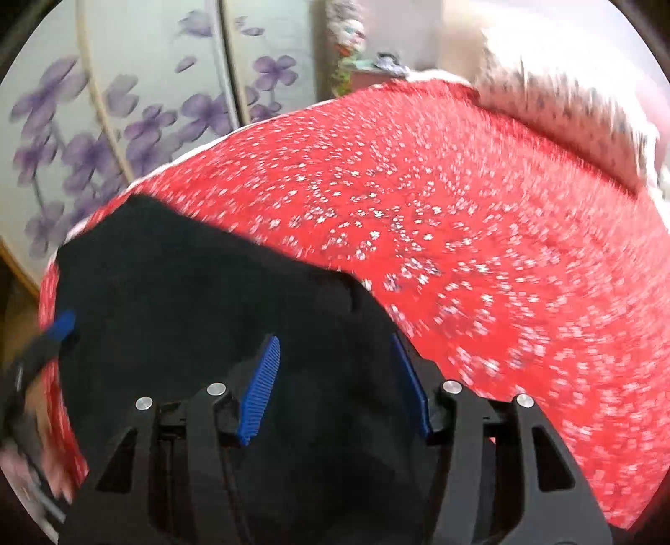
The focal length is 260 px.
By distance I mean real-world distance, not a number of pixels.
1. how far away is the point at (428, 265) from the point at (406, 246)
3.2 cm.
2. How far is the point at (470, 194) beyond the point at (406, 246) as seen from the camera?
6.3 cm.
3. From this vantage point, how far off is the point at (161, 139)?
101.3 cm.
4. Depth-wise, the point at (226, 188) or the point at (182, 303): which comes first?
The point at (182, 303).
